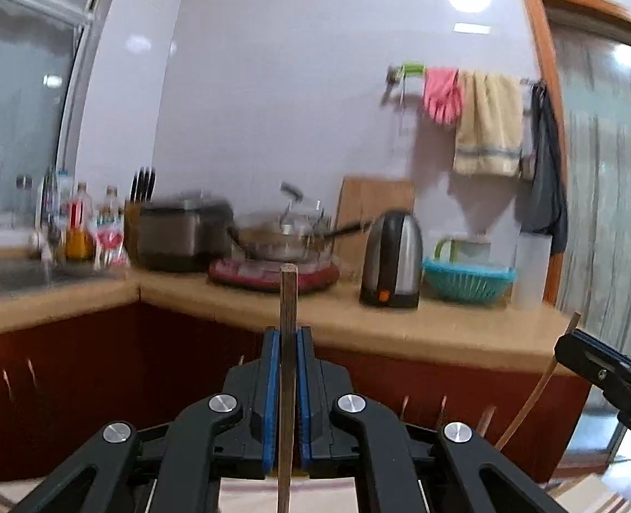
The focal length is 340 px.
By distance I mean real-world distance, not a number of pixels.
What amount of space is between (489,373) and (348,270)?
0.638 metres

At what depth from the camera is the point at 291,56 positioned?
1216mm

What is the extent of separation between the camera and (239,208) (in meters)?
1.328

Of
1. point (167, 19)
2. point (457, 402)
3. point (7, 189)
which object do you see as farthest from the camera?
point (167, 19)

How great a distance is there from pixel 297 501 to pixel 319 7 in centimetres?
159.6

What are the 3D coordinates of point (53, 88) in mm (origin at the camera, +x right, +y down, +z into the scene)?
(-1118, -735, 1010)

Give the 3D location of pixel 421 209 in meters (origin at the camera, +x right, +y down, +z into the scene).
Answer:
(0.361, -0.159, 1.111)

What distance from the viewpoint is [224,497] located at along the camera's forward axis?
15.09 inches

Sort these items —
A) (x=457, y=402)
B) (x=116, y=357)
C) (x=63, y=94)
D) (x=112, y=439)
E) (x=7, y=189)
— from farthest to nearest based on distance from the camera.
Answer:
(x=63, y=94), (x=7, y=189), (x=116, y=357), (x=457, y=402), (x=112, y=439)

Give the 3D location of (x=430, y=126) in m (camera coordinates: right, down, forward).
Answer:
(0.407, -0.447, 1.077)

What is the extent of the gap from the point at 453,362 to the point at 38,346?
0.812 m

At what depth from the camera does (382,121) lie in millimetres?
1128

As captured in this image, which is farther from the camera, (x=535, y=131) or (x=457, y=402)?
(x=535, y=131)

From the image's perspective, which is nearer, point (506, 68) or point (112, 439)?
point (112, 439)

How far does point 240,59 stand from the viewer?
129.3 centimetres

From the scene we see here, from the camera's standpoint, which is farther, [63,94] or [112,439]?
[63,94]

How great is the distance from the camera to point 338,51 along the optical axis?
1.154 meters

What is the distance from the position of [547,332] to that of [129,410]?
1067mm

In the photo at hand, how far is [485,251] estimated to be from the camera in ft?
2.896

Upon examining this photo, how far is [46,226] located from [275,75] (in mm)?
1049

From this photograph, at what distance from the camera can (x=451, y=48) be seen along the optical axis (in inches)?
40.04

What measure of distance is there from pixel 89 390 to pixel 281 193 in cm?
94.0

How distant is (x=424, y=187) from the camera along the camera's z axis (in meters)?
1.101
